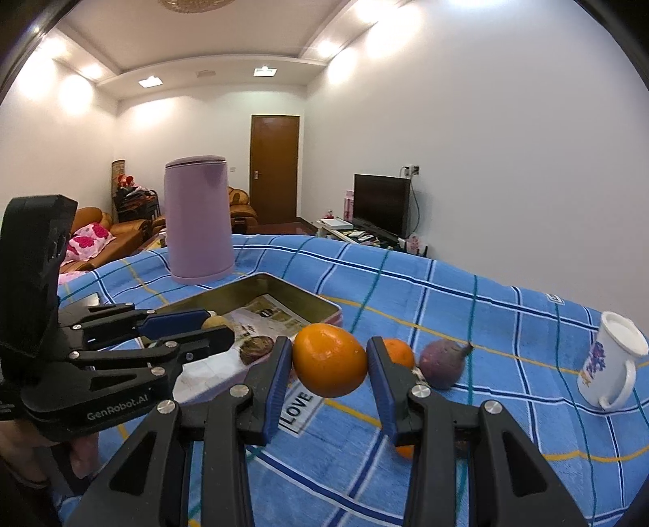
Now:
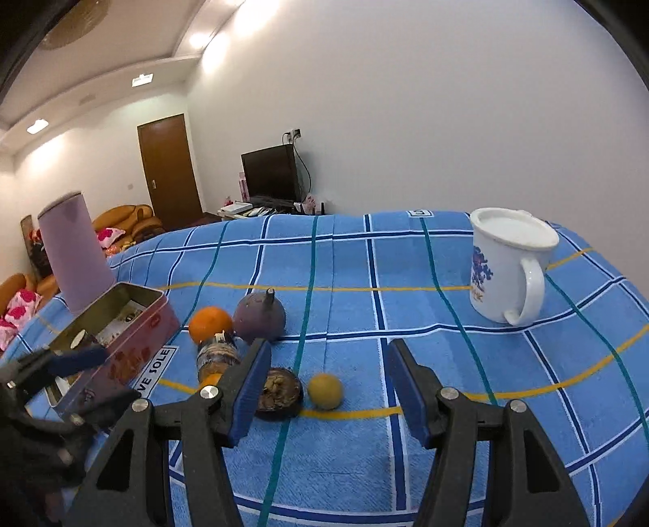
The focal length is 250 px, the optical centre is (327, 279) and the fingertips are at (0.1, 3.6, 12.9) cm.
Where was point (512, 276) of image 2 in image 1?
[616, 372]
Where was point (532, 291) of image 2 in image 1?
[627, 386]
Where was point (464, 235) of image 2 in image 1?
[583, 328]
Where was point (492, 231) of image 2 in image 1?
[614, 333]
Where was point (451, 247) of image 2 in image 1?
[571, 335]
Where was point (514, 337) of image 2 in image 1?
[600, 418]
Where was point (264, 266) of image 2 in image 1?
[427, 309]
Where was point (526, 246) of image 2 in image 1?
[632, 351]
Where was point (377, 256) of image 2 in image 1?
[521, 328]
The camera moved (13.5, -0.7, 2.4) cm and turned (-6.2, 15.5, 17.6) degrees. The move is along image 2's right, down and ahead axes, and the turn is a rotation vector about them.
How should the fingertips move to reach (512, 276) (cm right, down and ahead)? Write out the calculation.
In image 1: (616, 372)
Lens distortion: too large to triangulate
Depth ≈ 17.8 cm
Right of the camera ≈ 16.5 cm
Down from the camera ≈ -0.2 cm
Offset = (right, down, depth) − fingertips = (16.5, -0.2, 17.8) − (0.1, 3.6, 12.9) = (16.4, -3.8, 4.9) cm
Would the fingertips close on that exact spot? no
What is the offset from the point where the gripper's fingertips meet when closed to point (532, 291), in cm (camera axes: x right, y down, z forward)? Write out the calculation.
In image 1: (627, 386)
Lens distortion: too large to triangulate
Depth ≈ 14.9 cm
Right of the camera ≈ 16.4 cm
Down from the camera ≈ 1.0 cm
Offset = (right, down, depth) − fingertips = (16.4, 1.0, 14.9) − (0.1, 3.6, 12.9) = (16.3, -2.6, 2.0) cm
Would the fingertips close on that exact spot? no
